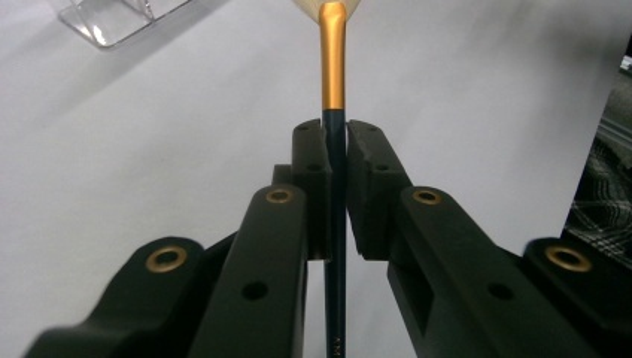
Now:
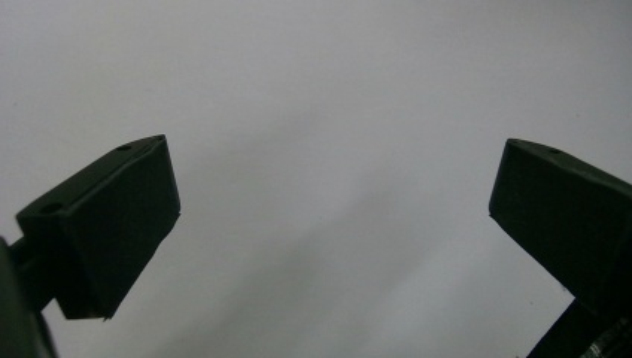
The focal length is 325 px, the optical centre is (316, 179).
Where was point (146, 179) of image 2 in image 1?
on the gripper
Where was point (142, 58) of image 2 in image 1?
out of view
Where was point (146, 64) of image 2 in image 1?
out of view
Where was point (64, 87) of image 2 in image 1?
out of view
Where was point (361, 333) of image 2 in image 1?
out of view
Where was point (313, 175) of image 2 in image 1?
out of view
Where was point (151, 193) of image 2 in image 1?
on the gripper
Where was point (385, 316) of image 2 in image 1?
out of view
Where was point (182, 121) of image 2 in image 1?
out of view
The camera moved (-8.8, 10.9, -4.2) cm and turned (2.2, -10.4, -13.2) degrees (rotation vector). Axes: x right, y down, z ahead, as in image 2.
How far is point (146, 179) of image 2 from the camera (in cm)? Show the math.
In image 1: it moves with the camera, so can't triangulate
Depth by eye ≈ 7.8 cm
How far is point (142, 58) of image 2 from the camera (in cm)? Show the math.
In image 1: out of view, so can't triangulate
Depth by eye ≈ 21.2 cm
